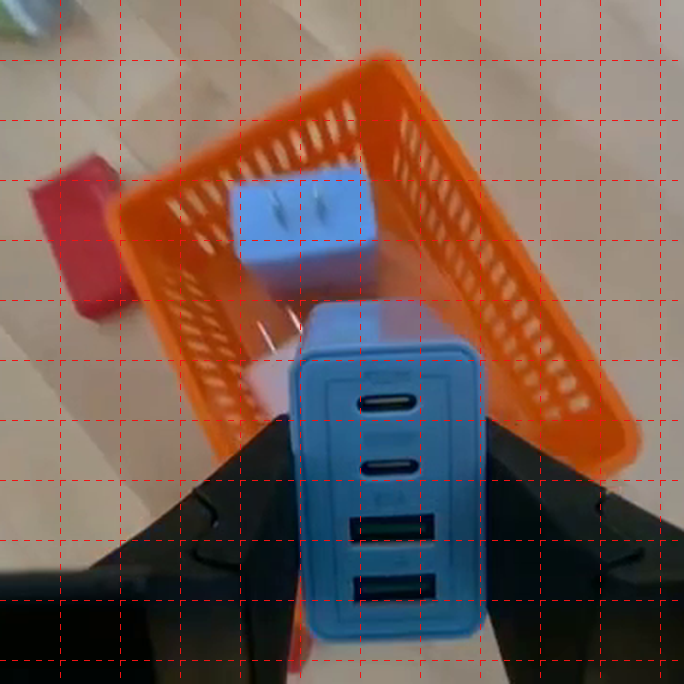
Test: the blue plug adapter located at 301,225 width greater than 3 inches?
no

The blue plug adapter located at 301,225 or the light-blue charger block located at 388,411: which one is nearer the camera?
the light-blue charger block

